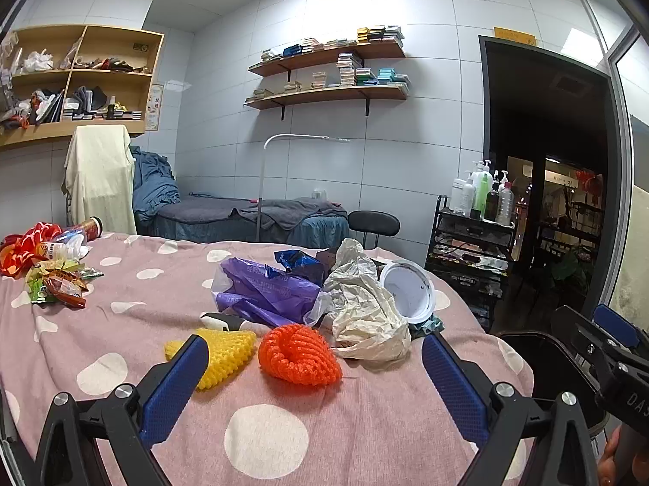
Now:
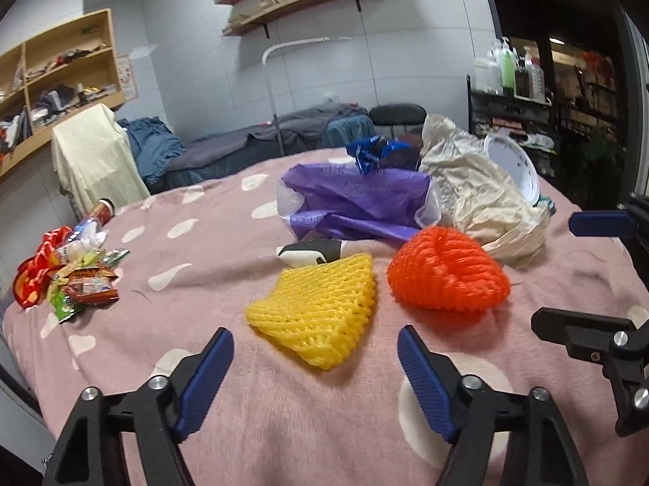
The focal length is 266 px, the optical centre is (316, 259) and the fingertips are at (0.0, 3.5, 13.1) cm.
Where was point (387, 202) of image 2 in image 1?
[285, 302]
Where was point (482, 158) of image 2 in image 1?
[373, 280]
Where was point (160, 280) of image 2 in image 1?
[120, 306]
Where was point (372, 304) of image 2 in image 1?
[241, 364]
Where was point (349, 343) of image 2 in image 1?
[213, 379]
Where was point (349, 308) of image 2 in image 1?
[218, 359]
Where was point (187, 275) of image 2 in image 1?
[139, 310]
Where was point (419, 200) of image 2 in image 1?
[309, 305]
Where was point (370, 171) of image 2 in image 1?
[276, 276]
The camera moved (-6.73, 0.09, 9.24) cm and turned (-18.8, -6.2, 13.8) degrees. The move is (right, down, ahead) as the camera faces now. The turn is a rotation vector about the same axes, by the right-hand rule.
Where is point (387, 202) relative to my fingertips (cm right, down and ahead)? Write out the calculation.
Same point in image 1: (285, 302)
Lens distortion: small
Without the rotation = (285, 302) rotated by (18.8, 6.2, -13.8) degrees = (314, 217)
Parallax in x = 314 - 387 = -73 px
Pixels from centre = 314 - 316 = -2 px
Depth = (focal length * move right - pixels from centre * move ahead) / parallax = (266 * (-6.73) - (-2) * 9.24) / (-73) = (-1790.18 - (-18.48)) / (-73) = -1771.7 / (-73) = 24.3 cm
Right of the camera: about 6.7 cm
Down from the camera: about -5.4 cm
Offset = (right, down, depth) - fingertips = (6.7, -5.4, 24.3) - (0.0, 3.5, 13.1) = (6.7, -8.9, 11.2) cm
Between the fingers? no
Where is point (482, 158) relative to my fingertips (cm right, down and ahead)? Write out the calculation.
Same point in image 1: (373, 280)
Lens distortion: too large to triangulate
Estimated depth: about 20.8 cm
Right of the camera: about 16.2 cm
Down from the camera: about -9.9 cm
Offset = (right, down, depth) - fingertips = (16.2, -9.9, 20.8) - (0.0, 3.5, 13.1) = (16.2, -13.4, 7.7) cm
Between the fingers? no
